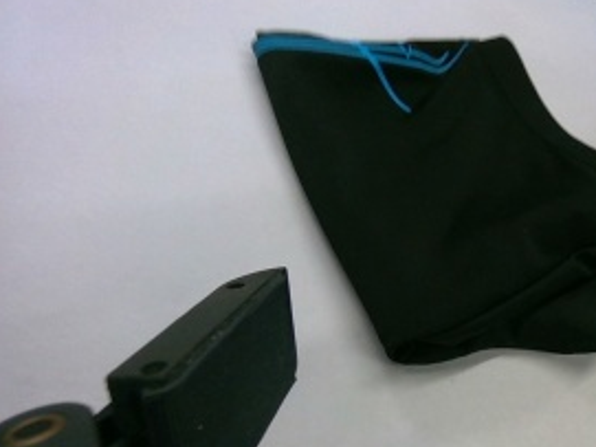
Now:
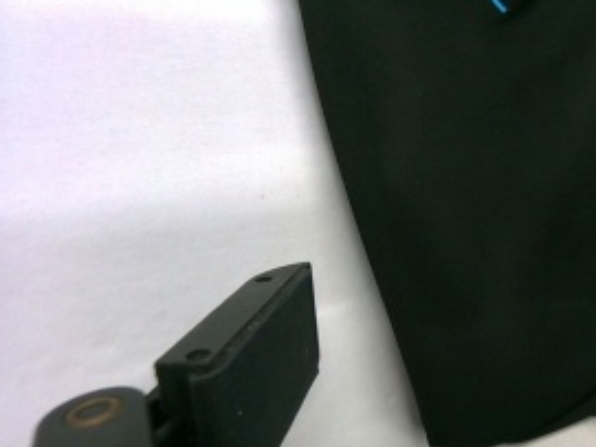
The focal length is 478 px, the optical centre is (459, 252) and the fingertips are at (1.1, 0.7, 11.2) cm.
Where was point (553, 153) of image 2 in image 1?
[451, 181]
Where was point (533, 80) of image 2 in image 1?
[432, 145]
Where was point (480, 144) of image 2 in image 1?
[401, 182]
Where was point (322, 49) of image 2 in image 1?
[292, 140]
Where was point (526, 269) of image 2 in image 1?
[439, 245]
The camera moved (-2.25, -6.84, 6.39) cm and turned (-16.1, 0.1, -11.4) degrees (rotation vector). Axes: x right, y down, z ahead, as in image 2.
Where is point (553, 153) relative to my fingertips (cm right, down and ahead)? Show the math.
In image 1: (451, 181)
Lens distortion: small
Without the rotation = (451, 181) rotated by (16.1, -0.1, 11.4) degrees = (479, 34)
Shift in y = 34 − 153 = -119 px
Pixels from centre = 34 − 252 = -218 px
Depth = (focal length × move down − pixels from centre × move ahead) ÷ shift = (478 × (-6.84) − (-218) × 6.39) ÷ (-119) = (-3269.52 − (-1393.02)) ÷ (-119) = -1876.5 ÷ (-119) = 15.8 cm
Right of the camera = (x − centre x) × depth ÷ focal length = (553 − 459) × 15.8 ÷ 478 = 3.1 cm
Down from the camera = (y − centre y) × depth ÷ focal length = (153 − 252) × 15.8 ÷ 478 = -3.3 cm
Offset = (right, down, depth) − fingertips = (3.1, -3.3, 15.8) − (1.1, 0.7, 11.2) = (2.0, -4.0, 4.6) cm
If I closed now, would that point be between the fingertips? no
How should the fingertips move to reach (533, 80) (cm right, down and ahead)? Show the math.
In image 1: (432, 145)
Lens distortion: small
Without the rotation = (432, 145) rotated by (16.1, -0.1, 11.4) degrees = (467, -13)
Shift in y = -13 − 80 = -93 px
Pixels from centre = -13 − 252 = -265 px
Depth = (focal length × move down − pixels from centre × move ahead) ÷ shift = (478 × (-6.84) − (-265) × 6.39) ÷ (-93) = (-3269.52 − (-1693.35)) ÷ (-93) = -1576.17 ÷ (-93) = 16.9 cm
Right of the camera = (x − centre x) × depth ÷ focal length = (533 − 459) × 16.9 ÷ 478 = 2.6 cm
Down from the camera = (y − centre y) × depth ÷ focal length = (80 − 252) × 16.9 ÷ 478 = -6.1 cm
Offset = (right, down, depth) − fingertips = (2.6, -6.1, 16.9) − (1.1, 0.7, 11.2) = (1.5, -6.8, 5.7) cm
If I closed now, would that point be between the fingertips? no
